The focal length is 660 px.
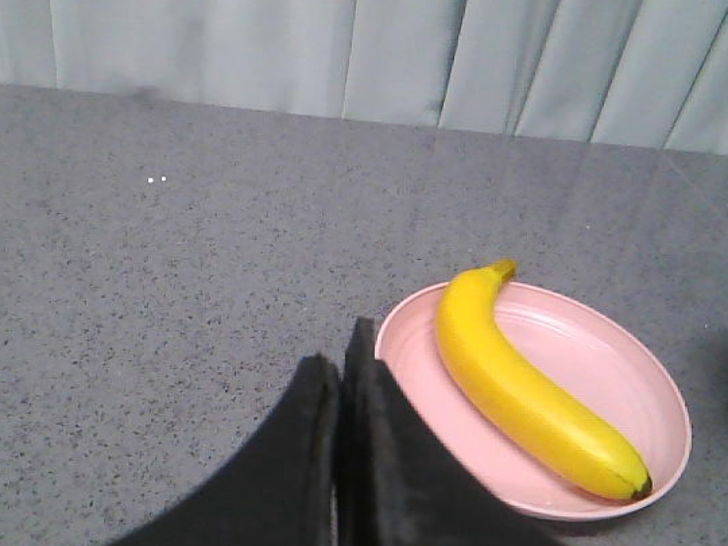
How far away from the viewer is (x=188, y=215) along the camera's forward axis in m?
0.570

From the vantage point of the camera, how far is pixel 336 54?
2.366ft

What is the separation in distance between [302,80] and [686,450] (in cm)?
53.8

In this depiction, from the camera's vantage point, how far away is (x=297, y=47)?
71.7 cm

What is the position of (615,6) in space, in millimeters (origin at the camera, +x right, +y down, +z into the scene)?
(271, -288, 716)

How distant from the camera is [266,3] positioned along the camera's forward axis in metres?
0.686

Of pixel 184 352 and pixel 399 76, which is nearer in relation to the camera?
pixel 184 352

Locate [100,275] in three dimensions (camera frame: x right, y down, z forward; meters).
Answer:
(-0.197, 0.002, 0.493)

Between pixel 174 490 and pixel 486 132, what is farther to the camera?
pixel 486 132

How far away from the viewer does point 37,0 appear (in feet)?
2.204

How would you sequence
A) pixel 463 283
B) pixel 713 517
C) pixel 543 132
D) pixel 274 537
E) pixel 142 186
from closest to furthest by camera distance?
pixel 274 537 < pixel 713 517 < pixel 463 283 < pixel 142 186 < pixel 543 132

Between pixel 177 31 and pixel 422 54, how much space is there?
0.874 ft

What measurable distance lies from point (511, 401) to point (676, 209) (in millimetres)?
407

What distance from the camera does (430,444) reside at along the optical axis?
9.0cm

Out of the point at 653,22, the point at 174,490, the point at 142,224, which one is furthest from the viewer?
the point at 653,22

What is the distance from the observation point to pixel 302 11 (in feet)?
2.266

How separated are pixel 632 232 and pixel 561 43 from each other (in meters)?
0.233

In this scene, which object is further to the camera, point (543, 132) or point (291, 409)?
point (543, 132)

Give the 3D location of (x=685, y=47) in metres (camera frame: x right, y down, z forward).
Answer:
(0.357, -0.250, 0.741)

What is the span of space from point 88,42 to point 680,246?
63.9 cm

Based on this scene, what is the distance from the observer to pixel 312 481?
7.9cm

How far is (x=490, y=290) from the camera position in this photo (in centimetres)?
46.8

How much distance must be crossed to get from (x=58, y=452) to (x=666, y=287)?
485 millimetres
